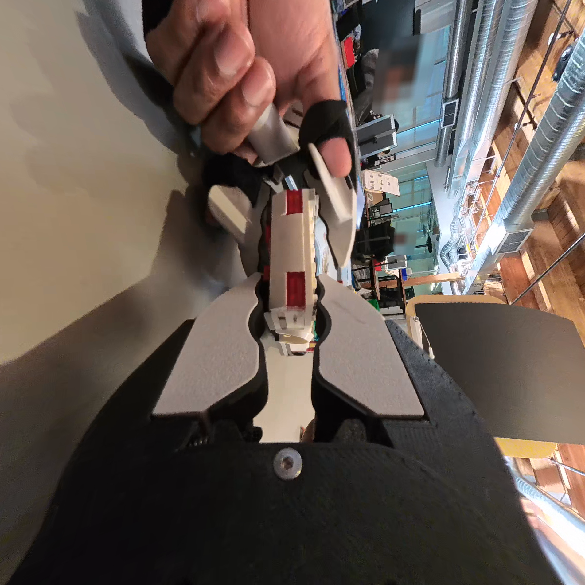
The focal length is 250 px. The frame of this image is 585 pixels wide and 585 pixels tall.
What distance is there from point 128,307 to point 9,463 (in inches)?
2.53

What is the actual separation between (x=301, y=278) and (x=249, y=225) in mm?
91

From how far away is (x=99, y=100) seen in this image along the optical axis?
0.121 metres

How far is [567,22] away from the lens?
115.97 inches

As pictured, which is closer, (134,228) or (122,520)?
(122,520)

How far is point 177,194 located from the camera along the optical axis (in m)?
0.160

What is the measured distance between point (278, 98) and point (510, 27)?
5447 mm

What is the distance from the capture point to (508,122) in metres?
4.349

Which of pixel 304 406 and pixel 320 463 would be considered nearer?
pixel 320 463

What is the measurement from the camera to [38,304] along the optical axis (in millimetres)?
91

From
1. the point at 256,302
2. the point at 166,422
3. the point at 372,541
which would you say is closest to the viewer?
the point at 372,541

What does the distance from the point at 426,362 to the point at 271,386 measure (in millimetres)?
189

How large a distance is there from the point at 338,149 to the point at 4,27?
0.476 feet

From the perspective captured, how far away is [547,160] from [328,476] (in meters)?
4.034

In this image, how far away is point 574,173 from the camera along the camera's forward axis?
9.874ft

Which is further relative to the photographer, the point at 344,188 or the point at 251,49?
the point at 344,188

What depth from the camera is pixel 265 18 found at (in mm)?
133

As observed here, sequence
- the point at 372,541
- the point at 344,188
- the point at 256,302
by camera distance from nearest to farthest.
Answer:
1. the point at 372,541
2. the point at 256,302
3. the point at 344,188

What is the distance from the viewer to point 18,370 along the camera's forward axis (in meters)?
0.084

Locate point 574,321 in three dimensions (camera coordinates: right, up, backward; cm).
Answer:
(391.8, -39.5, -343.4)

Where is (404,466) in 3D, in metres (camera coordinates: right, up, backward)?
(0.022, -0.035, -0.050)

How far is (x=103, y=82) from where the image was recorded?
0.404 feet

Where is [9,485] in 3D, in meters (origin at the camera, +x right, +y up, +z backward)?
(-0.090, -0.062, -0.079)
